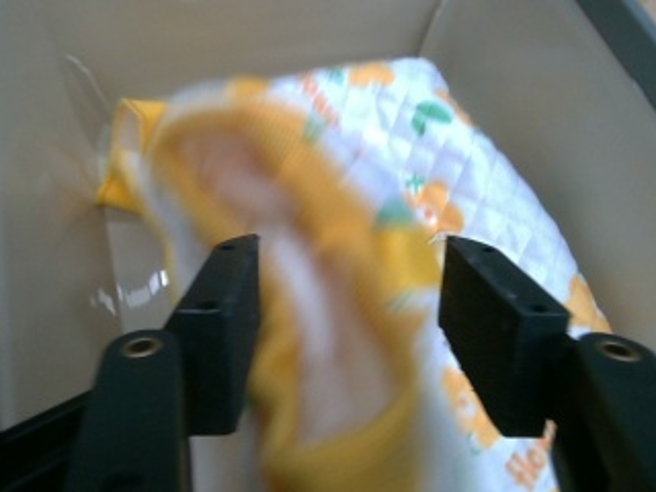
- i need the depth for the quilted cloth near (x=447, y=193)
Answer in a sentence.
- It's about 16 centimetres away.
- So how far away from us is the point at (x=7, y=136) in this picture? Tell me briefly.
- Maybe 12 centimetres.
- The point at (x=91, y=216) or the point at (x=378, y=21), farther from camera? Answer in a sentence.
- The point at (x=378, y=21) lies farther out.
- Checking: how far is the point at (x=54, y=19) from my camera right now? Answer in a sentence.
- The point at (x=54, y=19) sits about 15 centimetres away.
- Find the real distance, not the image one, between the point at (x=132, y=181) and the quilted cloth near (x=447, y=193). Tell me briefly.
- Close to 12 centimetres.
